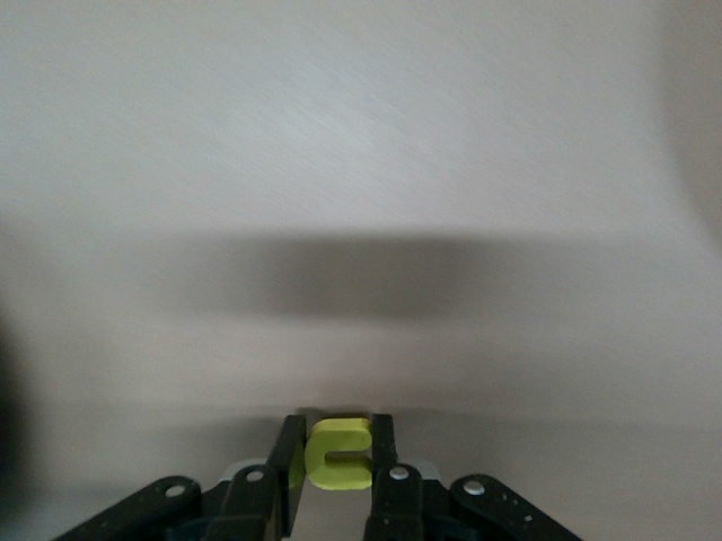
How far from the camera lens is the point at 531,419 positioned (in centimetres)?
16.7

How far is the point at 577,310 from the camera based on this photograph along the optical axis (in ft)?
0.53

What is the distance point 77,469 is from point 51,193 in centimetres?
10.7

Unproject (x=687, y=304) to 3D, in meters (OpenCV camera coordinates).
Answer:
(0.119, 0.011, 0.159)

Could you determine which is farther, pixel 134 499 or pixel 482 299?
pixel 482 299

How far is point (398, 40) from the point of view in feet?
0.48

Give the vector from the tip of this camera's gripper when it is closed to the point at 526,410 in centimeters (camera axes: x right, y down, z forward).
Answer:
(7.2, -1.0, 0.2)

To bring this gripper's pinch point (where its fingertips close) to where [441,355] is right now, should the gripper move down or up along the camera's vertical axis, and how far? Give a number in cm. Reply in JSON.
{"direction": "up", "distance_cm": 3.2}

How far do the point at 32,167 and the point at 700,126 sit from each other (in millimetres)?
234

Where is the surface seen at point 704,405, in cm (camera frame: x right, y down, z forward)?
(13.0, 5.0, 16.5)

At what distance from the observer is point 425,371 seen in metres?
0.16

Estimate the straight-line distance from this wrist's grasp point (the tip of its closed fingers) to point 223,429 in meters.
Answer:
0.04

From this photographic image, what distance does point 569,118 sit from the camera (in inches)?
5.88

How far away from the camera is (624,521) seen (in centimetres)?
17.4

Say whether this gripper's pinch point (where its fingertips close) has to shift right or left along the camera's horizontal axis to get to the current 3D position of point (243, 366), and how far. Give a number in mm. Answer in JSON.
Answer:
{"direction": "left", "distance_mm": 36}

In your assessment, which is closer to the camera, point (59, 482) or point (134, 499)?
point (134, 499)

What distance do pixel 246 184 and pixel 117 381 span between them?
3.56 inches

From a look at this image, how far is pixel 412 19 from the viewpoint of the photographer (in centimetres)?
14.5

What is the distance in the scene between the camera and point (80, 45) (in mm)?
147

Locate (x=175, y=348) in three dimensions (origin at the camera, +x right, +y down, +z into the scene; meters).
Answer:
(-0.071, 0.028, 0.164)

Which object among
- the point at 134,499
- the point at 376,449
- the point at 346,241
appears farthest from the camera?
the point at 346,241

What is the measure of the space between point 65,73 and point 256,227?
8.3cm

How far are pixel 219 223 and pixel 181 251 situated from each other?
18mm

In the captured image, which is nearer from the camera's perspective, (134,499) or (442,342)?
(134,499)

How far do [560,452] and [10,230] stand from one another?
22.2 centimetres

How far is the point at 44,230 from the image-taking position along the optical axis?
157 millimetres

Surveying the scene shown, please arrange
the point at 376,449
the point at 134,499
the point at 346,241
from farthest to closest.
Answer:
the point at 346,241 → the point at 376,449 → the point at 134,499
